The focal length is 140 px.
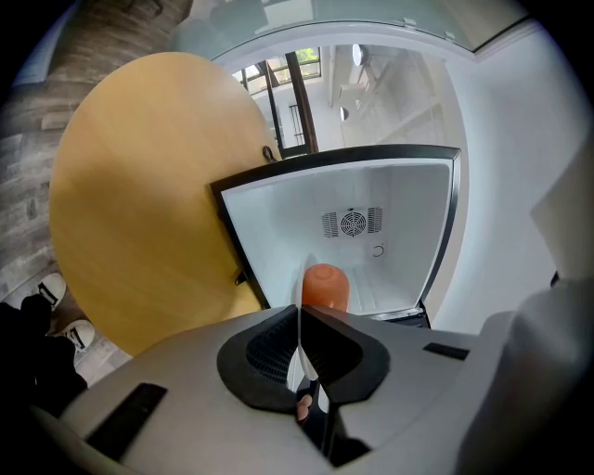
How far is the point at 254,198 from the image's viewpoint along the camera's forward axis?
328 mm

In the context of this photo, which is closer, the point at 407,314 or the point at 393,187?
the point at 407,314

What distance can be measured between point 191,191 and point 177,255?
11.8 centimetres

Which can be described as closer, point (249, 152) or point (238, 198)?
point (238, 198)

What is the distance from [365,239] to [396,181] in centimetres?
21.8

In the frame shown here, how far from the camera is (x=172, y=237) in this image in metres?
0.176

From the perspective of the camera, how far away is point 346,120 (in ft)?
10.056

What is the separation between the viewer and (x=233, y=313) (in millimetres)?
288

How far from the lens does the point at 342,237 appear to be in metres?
0.475

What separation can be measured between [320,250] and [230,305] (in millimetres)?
348

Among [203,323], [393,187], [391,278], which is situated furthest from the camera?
[391,278]

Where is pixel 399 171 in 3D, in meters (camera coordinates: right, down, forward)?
(0.266, -0.171, 0.299)

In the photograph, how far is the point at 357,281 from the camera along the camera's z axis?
44.6 centimetres

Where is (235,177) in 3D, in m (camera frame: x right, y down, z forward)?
(-0.108, -0.102, 0.221)

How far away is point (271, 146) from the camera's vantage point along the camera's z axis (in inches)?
25.05

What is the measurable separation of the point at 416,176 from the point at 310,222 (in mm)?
325

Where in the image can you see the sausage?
(325, 286)

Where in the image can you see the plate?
(300, 327)

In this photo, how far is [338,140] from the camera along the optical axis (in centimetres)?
335.2
